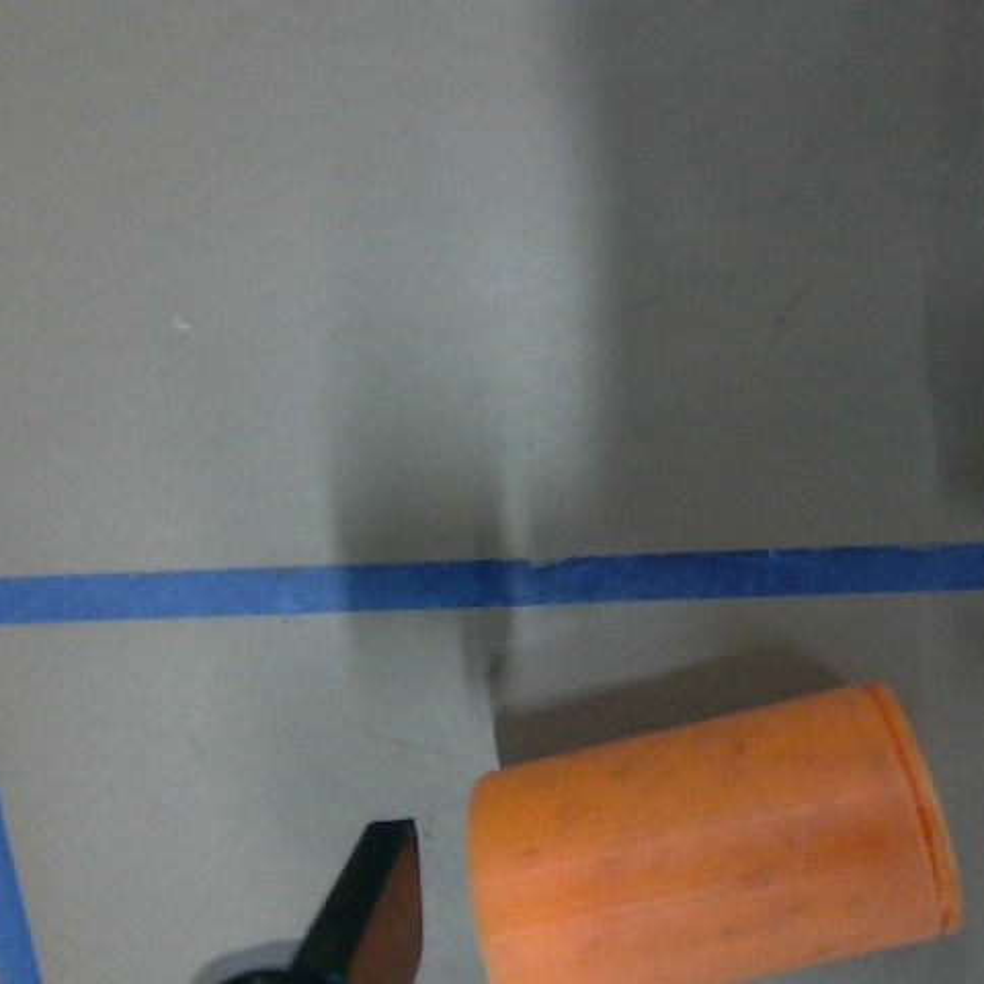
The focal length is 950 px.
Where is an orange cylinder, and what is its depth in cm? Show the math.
Pixel: (759, 841)
Edge pixels: (473, 906), (936, 802)
Span in pixels = √((936 - 473)² + (906 - 802)²) = 475 px
True span ≈ 7.9 cm
Depth = focal length · true span / span in pixels = 950 · 7.9 / 475 = 15.8 cm
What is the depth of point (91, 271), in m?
0.17
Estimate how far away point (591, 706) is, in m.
0.20
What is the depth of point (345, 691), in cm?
19.4
